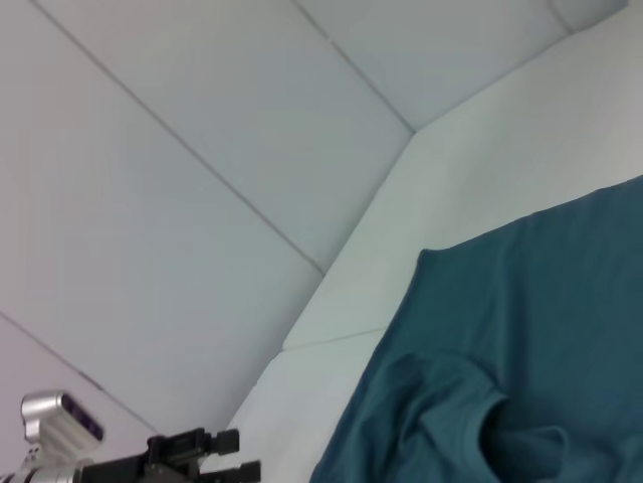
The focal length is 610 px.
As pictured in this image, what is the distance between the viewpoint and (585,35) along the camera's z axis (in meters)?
0.999

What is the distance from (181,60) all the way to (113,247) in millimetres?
354

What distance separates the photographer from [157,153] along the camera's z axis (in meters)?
1.050

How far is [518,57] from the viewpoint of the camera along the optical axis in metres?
1.127

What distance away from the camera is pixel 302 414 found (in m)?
0.786

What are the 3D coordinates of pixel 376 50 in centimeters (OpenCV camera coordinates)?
(9.7, -38.9, 122.6)

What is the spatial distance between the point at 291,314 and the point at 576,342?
2.327ft

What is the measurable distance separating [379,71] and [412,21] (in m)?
0.136

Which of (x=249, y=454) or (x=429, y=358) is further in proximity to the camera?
(x=249, y=454)

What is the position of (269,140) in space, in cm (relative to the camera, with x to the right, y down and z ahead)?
(-11.0, -19.9, 115.8)

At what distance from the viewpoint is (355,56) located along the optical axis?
125.1 centimetres

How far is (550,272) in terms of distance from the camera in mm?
572

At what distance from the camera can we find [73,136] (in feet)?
3.233

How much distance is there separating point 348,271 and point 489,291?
45.8cm

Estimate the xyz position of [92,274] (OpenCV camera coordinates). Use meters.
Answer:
(-0.373, 0.047, 0.975)

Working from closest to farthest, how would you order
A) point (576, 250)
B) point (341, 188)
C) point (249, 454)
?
point (576, 250)
point (249, 454)
point (341, 188)

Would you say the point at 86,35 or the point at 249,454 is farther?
the point at 86,35

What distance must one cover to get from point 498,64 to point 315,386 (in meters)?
0.710

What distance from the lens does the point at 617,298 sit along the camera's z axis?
48.3cm

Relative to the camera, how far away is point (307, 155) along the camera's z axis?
1196 mm

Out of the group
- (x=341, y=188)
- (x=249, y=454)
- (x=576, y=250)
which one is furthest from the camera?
(x=341, y=188)

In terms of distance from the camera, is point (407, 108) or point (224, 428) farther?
point (407, 108)

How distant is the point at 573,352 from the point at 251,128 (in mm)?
805
